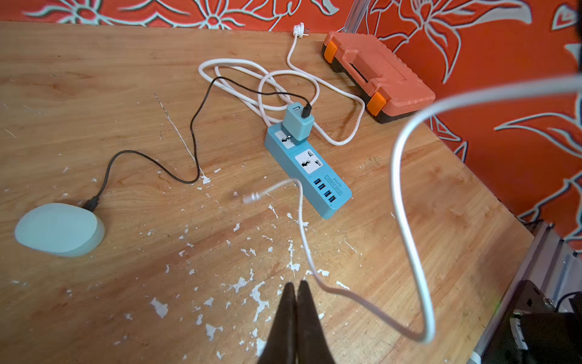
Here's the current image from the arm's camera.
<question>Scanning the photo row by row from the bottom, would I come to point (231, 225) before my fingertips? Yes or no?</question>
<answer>no</answer>
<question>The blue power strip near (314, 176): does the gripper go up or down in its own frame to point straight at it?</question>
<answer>down</answer>
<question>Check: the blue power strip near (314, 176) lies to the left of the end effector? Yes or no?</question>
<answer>no</answer>
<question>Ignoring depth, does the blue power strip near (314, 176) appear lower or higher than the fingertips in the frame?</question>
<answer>higher</answer>
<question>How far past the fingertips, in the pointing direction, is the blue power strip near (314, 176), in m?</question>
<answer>0.205</answer>
